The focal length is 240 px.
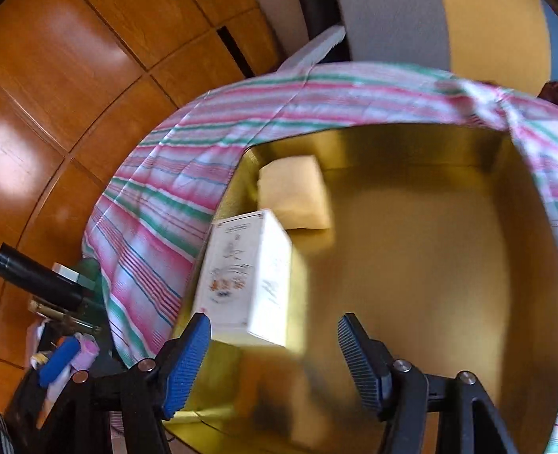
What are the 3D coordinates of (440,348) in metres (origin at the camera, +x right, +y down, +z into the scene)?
(0.116, 0.083, 0.129)

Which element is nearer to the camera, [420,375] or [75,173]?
[420,375]

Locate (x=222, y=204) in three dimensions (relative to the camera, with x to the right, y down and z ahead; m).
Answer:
(-0.052, -0.021, 0.221)

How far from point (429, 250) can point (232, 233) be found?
0.529 ft

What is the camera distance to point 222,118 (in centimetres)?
45.9

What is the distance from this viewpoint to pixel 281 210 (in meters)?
0.213

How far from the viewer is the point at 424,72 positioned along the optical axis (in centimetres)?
28.7

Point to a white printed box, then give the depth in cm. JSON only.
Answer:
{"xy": [244, 274], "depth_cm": 16.3}

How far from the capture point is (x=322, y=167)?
25.9cm

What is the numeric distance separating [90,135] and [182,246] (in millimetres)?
628

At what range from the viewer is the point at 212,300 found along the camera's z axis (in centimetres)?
16.1

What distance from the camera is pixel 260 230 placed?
0.181 metres

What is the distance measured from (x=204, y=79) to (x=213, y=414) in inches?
41.59

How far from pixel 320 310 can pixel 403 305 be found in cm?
6.5

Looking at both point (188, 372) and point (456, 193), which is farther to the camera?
point (456, 193)

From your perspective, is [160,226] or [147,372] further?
[160,226]

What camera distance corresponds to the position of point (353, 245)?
0.661 feet

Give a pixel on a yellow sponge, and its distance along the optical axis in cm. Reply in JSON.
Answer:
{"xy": [293, 196], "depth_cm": 21.2}

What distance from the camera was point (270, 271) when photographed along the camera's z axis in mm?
177

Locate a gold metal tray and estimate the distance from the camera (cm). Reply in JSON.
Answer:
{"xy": [418, 259], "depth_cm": 17.1}
